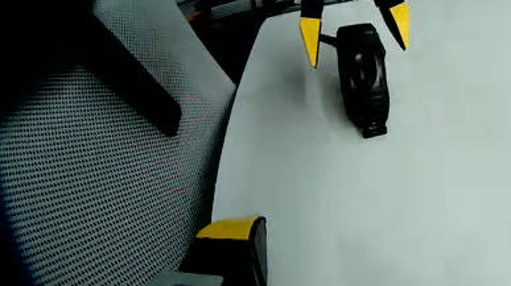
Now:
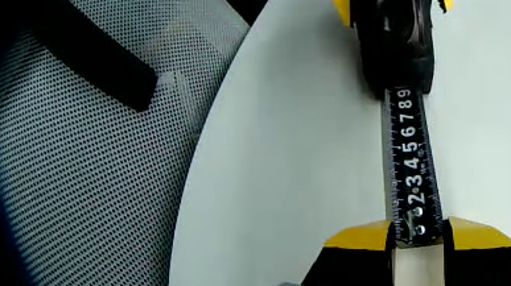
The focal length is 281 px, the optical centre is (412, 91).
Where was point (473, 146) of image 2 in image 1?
[426, 141]
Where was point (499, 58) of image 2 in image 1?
[433, 91]
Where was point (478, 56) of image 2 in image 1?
[419, 91]
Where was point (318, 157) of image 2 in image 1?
[326, 162]
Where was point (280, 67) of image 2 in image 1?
[276, 111]
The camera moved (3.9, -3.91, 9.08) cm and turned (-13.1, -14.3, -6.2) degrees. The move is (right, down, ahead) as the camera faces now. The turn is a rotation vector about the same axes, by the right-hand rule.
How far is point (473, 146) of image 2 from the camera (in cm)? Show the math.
In image 1: (426, 141)
Lens distortion: small
Corrected for the turn = (426, 141) rotated by (13.1, 14.3, 6.2) degrees = (496, 82)
Disparity in y = 82 - 146 = -64 px
Pixels from centre = 82 - 91 = -9 px
Depth = (focal length * move down - pixels from centre * move ahead) / disparity = (281 * (-3.91) - (-9) * 9.08) / (-64) = (-1098.71 - (-81.72)) / (-64) = -1016.99 / (-64) = 15.9 cm
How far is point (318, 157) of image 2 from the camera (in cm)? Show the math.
In image 1: (326, 162)
Lens distortion: too large to triangulate
Depth by eye ≈ 16.2 cm
